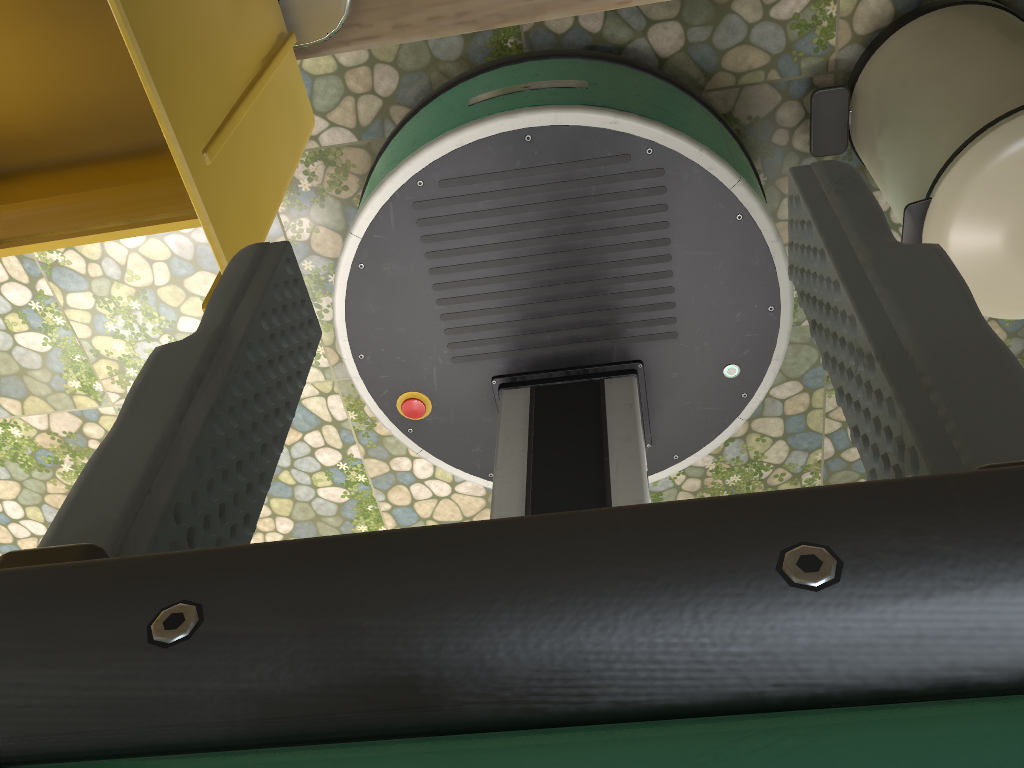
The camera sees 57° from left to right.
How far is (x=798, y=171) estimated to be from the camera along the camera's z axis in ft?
0.490

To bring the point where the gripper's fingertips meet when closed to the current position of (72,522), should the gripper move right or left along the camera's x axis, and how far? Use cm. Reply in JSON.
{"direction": "left", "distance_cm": 5.6}

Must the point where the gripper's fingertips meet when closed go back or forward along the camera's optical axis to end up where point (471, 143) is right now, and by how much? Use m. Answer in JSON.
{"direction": "forward", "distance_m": 0.886}

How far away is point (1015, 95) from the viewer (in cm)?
95.3

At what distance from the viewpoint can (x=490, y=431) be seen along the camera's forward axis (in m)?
1.295

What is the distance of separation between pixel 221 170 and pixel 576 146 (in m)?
0.823

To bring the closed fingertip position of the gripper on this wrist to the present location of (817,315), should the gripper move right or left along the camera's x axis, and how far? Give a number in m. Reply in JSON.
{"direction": "right", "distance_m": 0.040}

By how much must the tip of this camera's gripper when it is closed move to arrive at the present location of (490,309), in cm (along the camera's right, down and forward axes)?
(-3.1, -7.0, 101.3)

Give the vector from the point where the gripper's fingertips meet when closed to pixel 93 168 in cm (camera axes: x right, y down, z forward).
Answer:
(-16.6, -6.1, 20.4)

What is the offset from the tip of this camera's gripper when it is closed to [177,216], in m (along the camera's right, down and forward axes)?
(-0.116, -0.034, 0.154)

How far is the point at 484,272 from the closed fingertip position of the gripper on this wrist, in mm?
990

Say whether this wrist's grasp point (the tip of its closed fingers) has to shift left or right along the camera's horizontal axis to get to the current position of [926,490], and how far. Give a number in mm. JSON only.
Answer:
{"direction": "right", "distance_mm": 28}

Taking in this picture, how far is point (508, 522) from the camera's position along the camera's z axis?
8.0cm

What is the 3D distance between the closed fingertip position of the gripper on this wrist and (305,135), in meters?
0.209

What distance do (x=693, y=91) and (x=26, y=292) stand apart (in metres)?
1.071

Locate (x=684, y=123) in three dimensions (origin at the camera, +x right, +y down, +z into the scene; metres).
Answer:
(0.197, -0.297, 1.085)

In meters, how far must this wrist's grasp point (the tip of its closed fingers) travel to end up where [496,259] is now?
0.980

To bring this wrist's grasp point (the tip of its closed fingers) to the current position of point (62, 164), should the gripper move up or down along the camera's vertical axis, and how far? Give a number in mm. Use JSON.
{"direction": "up", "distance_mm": 64}

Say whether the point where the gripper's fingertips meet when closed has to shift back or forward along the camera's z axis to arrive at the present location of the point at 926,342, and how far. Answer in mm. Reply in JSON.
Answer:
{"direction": "back", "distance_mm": 54}

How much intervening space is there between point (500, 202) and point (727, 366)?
36.3 cm
